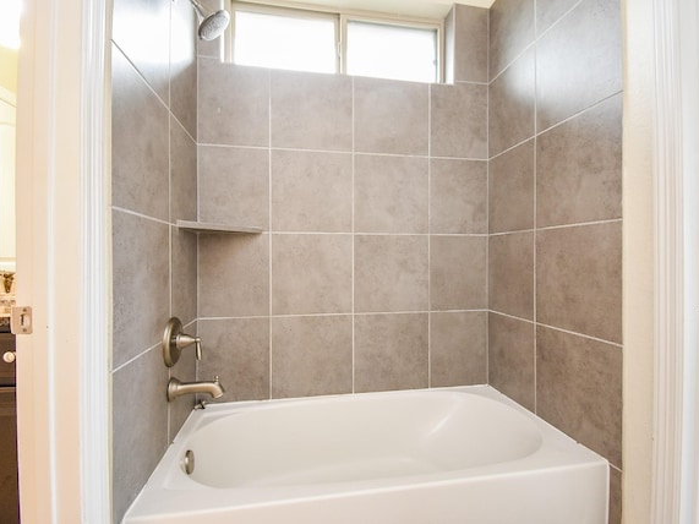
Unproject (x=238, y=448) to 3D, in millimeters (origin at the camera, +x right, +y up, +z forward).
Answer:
(-456, -766, 1354)

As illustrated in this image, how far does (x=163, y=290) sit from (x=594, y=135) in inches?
57.0

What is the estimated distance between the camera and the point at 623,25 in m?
0.93

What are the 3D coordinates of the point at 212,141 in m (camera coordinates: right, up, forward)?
(-0.60, 0.53, 1.44)

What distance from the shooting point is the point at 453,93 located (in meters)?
1.62

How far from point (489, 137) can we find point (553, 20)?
0.51m

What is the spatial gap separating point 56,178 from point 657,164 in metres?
1.36

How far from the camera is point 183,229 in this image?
4.09 ft

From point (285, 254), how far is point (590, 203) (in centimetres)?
116

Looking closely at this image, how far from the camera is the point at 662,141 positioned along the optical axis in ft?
2.69

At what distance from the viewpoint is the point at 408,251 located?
1596 mm

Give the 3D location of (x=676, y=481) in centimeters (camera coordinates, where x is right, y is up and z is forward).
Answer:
(80, -54, 81)

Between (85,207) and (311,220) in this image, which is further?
(311,220)

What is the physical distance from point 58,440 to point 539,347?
1.47 metres

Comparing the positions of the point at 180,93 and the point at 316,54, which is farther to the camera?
the point at 316,54

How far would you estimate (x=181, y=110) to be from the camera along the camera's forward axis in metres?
1.23

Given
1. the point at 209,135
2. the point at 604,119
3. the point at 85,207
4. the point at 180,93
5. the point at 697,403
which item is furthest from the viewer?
the point at 209,135

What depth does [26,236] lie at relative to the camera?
639 millimetres

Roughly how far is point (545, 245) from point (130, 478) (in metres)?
1.49

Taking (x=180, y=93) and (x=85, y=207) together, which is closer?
(x=85, y=207)

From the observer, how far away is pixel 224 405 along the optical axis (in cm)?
145

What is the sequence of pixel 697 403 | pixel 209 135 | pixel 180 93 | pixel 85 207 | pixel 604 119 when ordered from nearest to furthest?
pixel 85 207 → pixel 697 403 → pixel 604 119 → pixel 180 93 → pixel 209 135

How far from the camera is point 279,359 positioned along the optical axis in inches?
59.1
